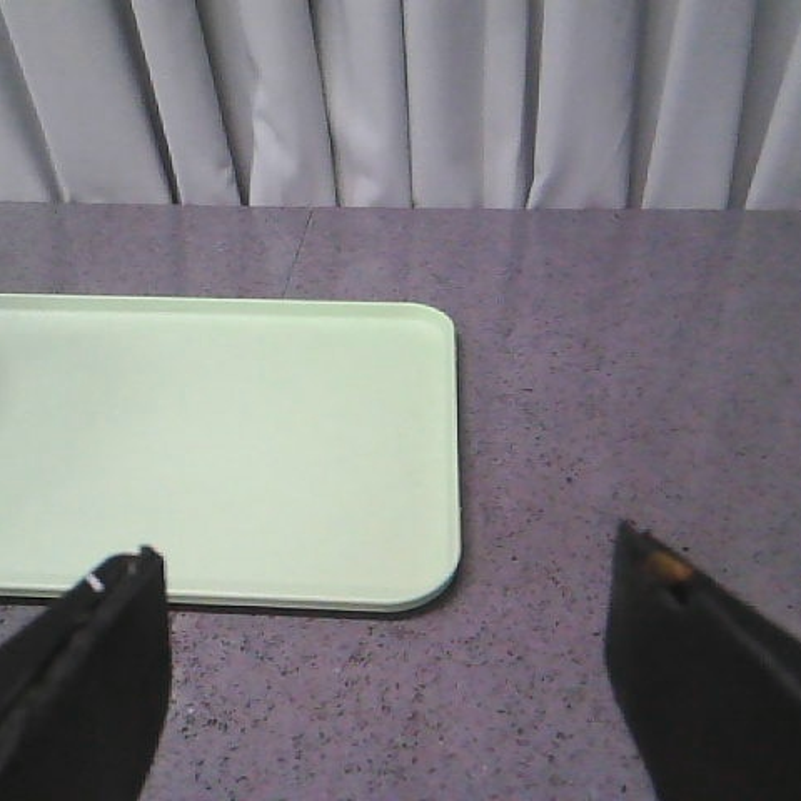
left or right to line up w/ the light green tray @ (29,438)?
left
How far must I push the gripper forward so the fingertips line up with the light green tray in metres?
roughly 0.327m
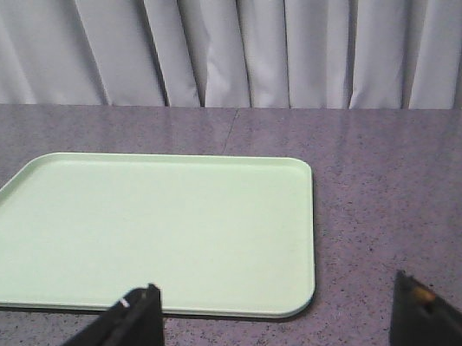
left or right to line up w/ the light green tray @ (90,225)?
left
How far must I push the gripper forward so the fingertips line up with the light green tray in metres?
roughly 0.333m
